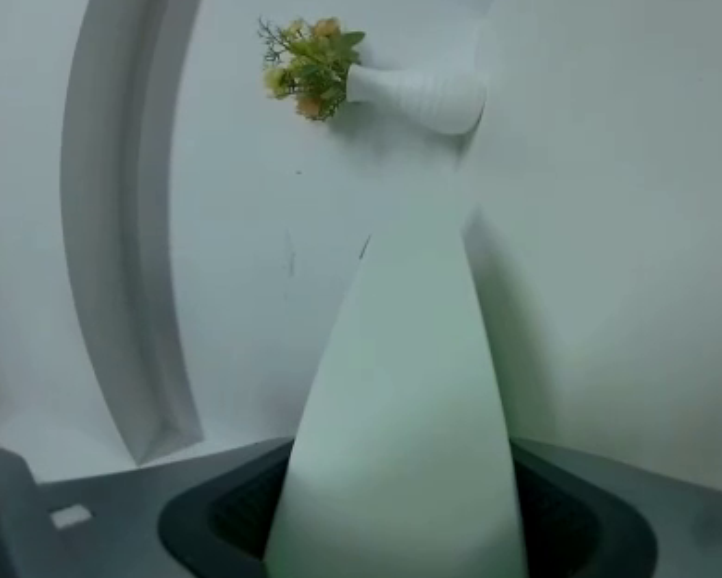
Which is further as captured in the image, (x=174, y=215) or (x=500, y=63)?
(x=174, y=215)

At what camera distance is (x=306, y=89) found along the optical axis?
1.263 feet

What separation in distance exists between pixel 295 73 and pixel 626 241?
0.464 meters

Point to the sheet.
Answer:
(397, 430)

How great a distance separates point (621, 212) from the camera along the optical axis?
0.099 metres

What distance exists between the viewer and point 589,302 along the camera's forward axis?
0.380ft

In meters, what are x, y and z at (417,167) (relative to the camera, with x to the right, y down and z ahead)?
(0.101, -0.230, 0.499)

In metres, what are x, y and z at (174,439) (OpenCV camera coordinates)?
(-0.610, 0.464, 0.760)

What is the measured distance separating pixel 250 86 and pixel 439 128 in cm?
37.2

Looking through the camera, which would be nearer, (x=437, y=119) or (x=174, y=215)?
(x=437, y=119)

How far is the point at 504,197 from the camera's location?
0.843ft

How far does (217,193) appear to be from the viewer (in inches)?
21.61

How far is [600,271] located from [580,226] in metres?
0.035

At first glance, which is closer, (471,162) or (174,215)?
(471,162)

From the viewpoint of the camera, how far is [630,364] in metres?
0.083

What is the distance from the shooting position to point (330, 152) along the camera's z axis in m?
0.506

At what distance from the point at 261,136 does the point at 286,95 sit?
0.428ft

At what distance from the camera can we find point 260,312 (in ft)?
2.047
